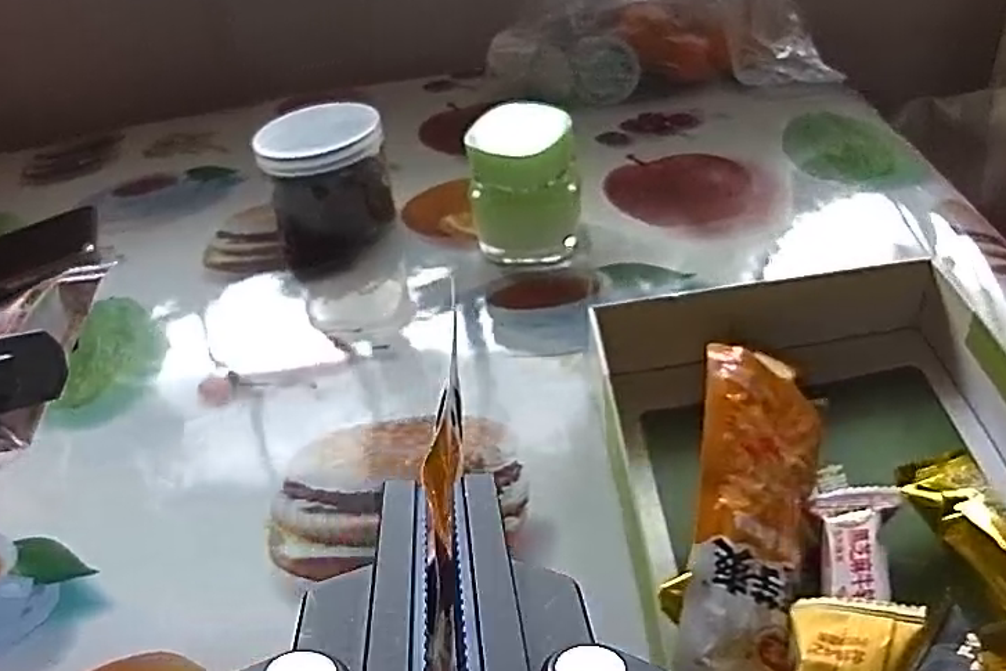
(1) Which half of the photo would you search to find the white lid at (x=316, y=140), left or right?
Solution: left
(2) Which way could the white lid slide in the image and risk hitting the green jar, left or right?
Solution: right
